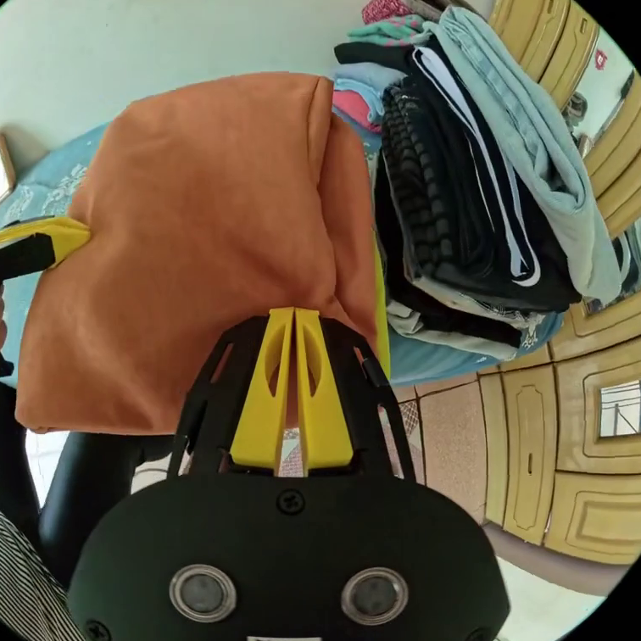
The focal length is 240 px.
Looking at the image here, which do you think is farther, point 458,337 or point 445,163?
point 458,337

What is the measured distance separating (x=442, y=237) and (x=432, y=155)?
0.465 ft

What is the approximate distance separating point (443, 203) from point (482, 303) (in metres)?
0.18

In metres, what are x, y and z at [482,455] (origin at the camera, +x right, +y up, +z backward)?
(0.909, -0.727, -1.016)

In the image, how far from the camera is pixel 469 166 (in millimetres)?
240

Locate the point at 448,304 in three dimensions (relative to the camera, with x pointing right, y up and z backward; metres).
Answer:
(0.221, 0.026, -0.381)

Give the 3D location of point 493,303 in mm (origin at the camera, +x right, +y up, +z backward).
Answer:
(299, 27, -353)

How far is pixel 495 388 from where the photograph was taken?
111.3 centimetres

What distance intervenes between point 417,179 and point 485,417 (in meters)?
1.31

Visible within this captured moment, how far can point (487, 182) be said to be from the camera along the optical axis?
224 mm

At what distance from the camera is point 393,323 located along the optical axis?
0.42 meters

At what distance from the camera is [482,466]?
997 mm

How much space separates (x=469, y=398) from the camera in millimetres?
1111

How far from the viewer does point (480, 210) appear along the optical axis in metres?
0.23

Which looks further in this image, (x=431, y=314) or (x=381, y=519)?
(x=431, y=314)

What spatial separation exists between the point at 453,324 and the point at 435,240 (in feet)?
0.61

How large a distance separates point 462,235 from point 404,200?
118mm

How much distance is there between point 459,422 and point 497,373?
0.36m

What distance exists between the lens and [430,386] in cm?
111.8

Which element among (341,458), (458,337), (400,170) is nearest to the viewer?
(341,458)

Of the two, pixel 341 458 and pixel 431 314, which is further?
pixel 431 314

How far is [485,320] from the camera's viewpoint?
1.363 feet

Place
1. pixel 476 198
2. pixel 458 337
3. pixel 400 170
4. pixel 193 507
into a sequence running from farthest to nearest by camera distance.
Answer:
pixel 458 337, pixel 400 170, pixel 476 198, pixel 193 507
